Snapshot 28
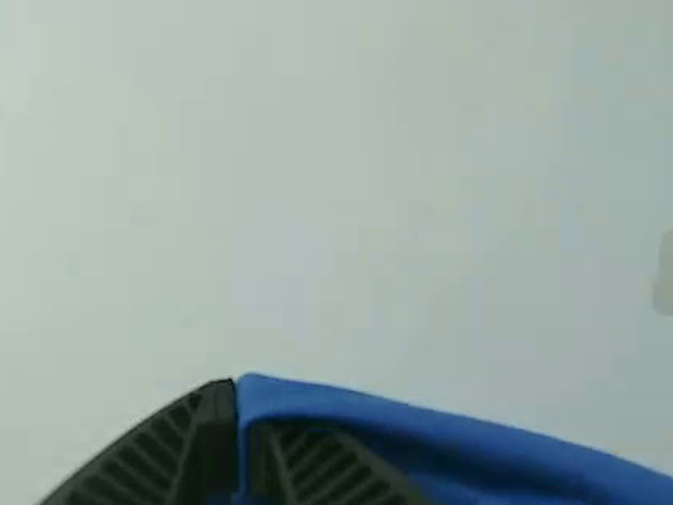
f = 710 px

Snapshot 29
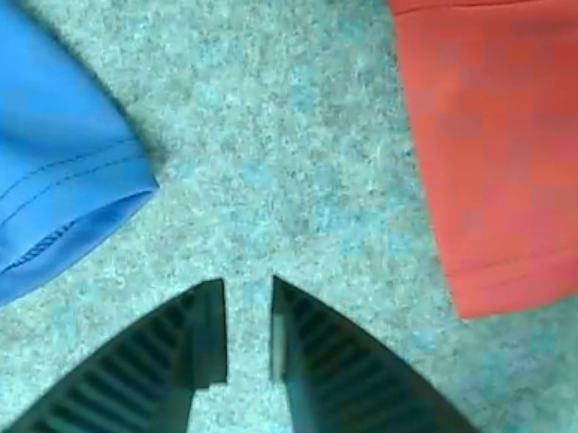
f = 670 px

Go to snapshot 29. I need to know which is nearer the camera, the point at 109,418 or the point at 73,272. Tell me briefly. The point at 109,418 is nearer the lens.
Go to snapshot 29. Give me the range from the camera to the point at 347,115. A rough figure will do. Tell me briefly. Maybe 199 mm.
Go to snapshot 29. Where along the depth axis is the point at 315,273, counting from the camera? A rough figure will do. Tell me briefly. 219 mm, roughly.
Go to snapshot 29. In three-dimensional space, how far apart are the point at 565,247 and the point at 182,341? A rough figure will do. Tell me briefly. Around 151 mm.
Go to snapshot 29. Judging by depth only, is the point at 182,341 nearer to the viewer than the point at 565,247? Yep.
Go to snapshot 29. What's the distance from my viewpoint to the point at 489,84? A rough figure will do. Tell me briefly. I'd estimate 197 mm.
